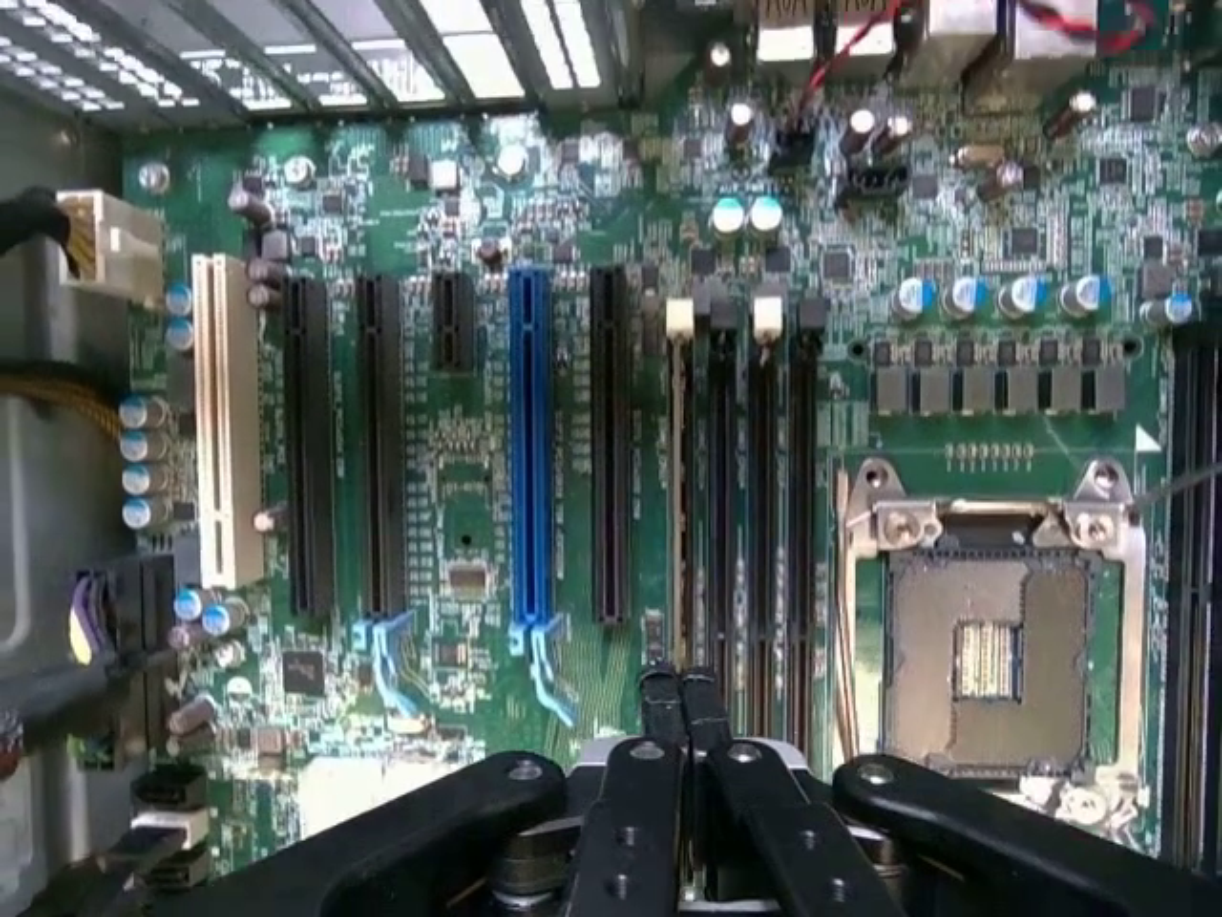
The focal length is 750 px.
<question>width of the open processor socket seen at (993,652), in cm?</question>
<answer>4.8 cm or so.</answer>
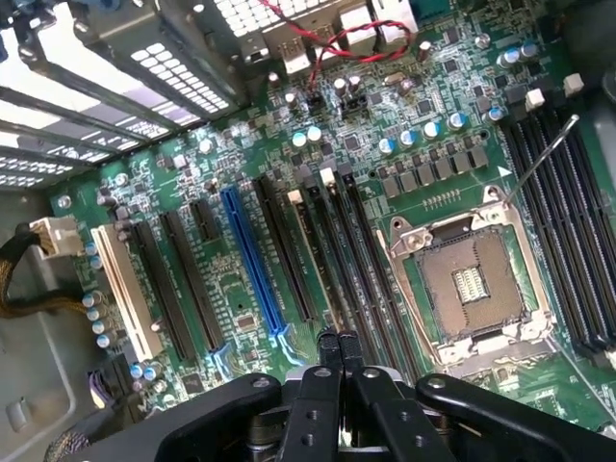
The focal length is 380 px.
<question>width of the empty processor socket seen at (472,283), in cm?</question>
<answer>4.9 cm or so.</answer>
